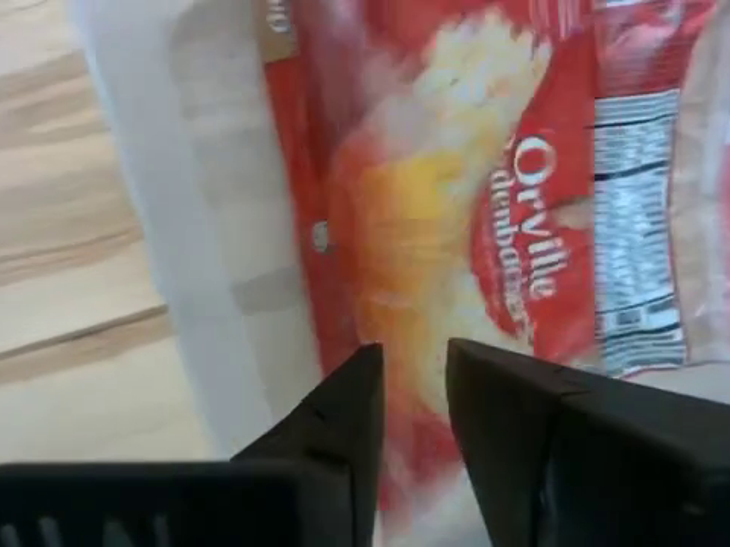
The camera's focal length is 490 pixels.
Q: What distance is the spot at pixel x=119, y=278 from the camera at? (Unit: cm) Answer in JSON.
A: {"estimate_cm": 16.2}
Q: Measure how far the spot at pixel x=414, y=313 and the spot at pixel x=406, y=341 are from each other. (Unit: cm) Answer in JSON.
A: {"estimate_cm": 1.0}
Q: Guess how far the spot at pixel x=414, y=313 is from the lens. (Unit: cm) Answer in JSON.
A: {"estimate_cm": 16.9}
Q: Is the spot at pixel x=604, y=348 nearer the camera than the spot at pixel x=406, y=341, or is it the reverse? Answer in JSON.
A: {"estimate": "spot at pixel x=406, y=341"}
